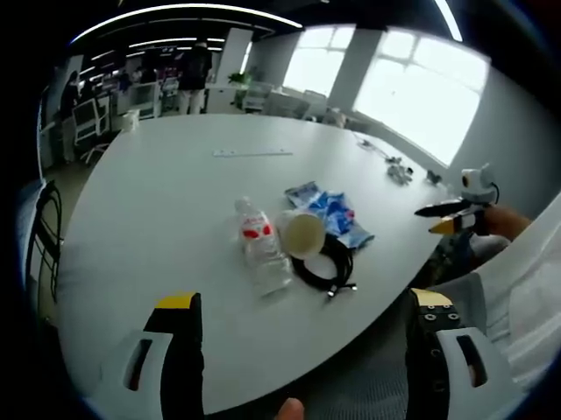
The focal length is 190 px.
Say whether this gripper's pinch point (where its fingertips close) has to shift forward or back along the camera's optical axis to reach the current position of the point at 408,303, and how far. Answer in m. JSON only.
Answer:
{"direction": "back", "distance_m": 0.029}

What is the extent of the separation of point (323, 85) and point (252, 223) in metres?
3.720

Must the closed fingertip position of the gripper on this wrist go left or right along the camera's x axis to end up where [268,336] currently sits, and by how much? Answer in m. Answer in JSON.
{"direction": "left", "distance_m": 0.037}

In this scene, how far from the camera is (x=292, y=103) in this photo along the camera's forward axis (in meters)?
1.508

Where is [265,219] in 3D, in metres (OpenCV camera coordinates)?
(-0.054, 0.005, 0.297)

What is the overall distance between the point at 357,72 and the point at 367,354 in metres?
3.353

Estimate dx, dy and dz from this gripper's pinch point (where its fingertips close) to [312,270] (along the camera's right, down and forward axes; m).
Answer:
(0.026, 0.043, 0.185)

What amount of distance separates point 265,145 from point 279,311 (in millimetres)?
598

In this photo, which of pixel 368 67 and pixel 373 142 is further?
pixel 368 67

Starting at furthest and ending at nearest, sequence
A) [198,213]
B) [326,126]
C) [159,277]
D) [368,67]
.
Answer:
[368,67] > [326,126] > [198,213] > [159,277]

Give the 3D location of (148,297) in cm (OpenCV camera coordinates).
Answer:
(-21.3, 11.5, 18.0)

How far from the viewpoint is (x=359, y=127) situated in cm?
232.6

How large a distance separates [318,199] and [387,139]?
7.851 ft

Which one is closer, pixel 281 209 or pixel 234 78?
pixel 281 209

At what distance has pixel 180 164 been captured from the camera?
16.93 inches

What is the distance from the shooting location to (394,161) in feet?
3.784

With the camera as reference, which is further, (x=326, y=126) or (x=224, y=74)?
(x=224, y=74)

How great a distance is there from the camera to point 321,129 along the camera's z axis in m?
1.196

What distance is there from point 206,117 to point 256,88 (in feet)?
7.661

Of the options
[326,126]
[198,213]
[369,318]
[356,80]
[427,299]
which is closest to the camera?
[427,299]

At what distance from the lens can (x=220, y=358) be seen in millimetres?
163

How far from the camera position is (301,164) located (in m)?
0.626

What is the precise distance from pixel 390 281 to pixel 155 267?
0.434 metres

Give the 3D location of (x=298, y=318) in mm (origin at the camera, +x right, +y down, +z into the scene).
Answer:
(-1, 147, 238)

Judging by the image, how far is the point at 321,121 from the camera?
87.85 inches

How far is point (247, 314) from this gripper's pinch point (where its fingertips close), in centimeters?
14.5

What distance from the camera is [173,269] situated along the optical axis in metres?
0.228
